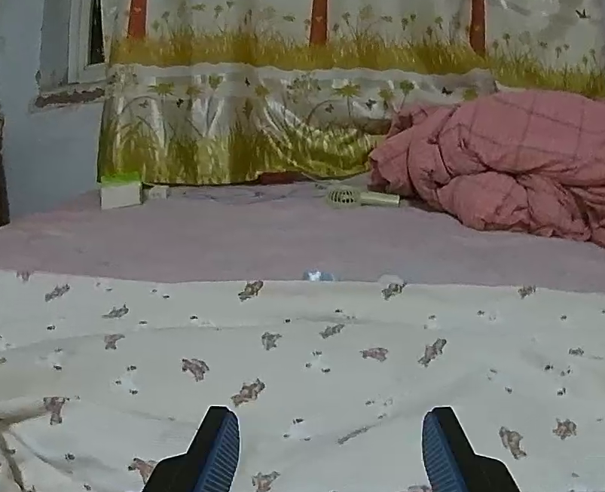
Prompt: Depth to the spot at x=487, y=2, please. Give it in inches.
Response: Around 43.8 in.

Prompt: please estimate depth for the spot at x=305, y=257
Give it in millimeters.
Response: About 634 mm from the camera.

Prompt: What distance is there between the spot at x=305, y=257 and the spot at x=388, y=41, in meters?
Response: I'd say 0.783 m.

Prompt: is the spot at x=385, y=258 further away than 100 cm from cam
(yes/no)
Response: no

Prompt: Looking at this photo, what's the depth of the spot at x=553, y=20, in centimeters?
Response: About 109.3 cm.

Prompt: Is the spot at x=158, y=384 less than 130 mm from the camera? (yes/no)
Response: no

